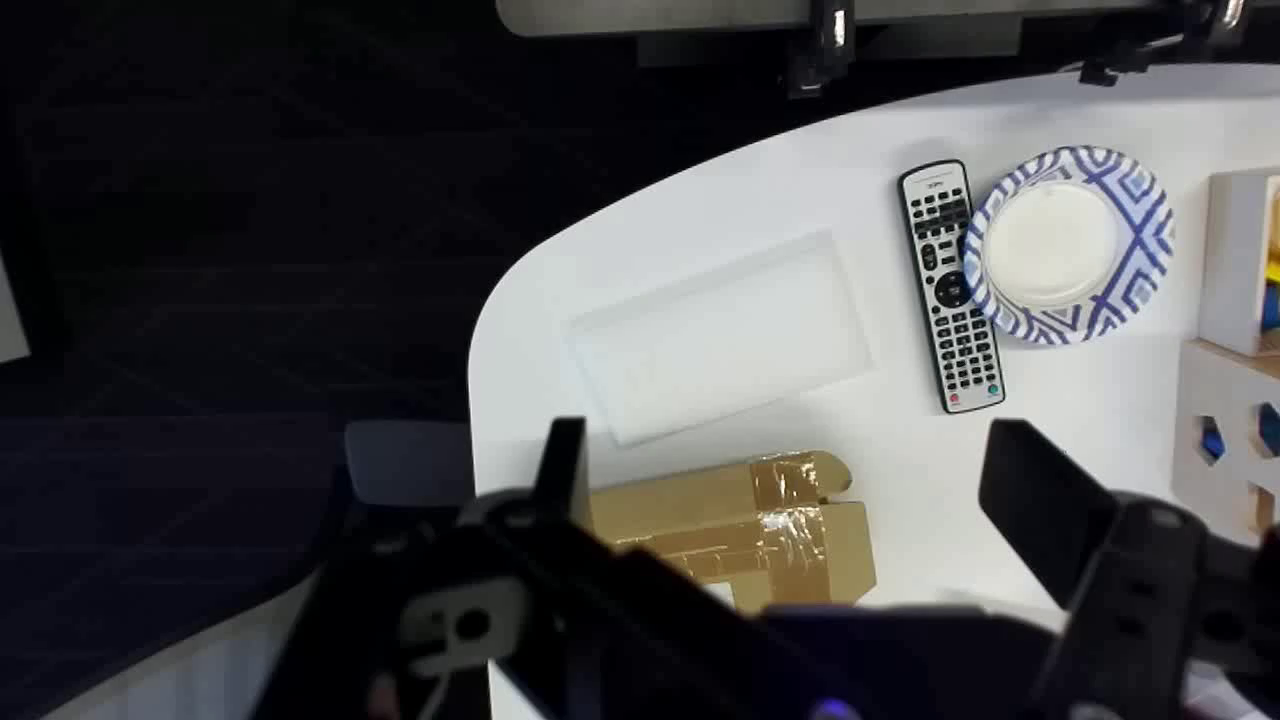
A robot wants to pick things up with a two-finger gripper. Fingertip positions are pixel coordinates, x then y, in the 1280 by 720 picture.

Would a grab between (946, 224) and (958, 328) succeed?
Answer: No

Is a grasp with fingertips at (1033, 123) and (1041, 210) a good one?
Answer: Yes

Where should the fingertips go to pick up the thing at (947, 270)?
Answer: [[903, 296], [1008, 270]]

